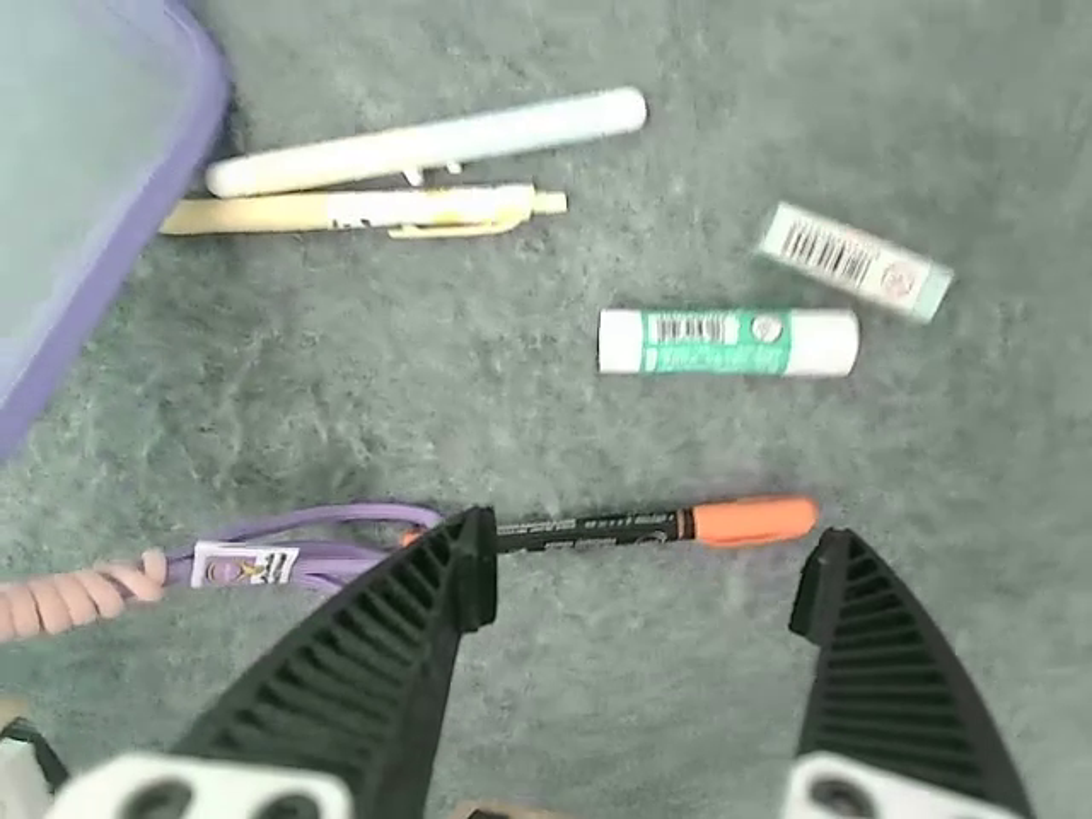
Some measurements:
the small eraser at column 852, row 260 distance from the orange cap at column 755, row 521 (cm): 9.0
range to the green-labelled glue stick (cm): 24.3
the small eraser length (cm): 6.0
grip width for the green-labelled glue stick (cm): 2.1
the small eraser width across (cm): 1.9
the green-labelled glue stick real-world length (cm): 8.3
